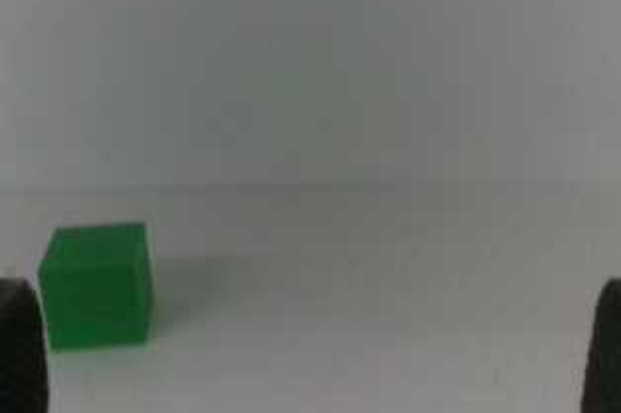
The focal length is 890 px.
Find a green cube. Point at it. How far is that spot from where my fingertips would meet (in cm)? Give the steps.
Where the fingertips would meet: at (311, 354), depth ≈ 11.9 cm
Green cube: at (95, 285), depth ≈ 47.3 cm
Ahead = object depth − fingertip depth = 47.3 − 11.9 = 35.4 cm
Right of the fingertips ≈ -9.2 cm
Down from the fingertips ≈ 5.9 cm
Total distance = √(ahead² + right² + down²) = √(35.4² + (-9.2)² + 5.9²) = 37.0 cm
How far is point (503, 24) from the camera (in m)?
0.613
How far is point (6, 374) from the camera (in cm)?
10.3
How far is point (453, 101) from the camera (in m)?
0.635
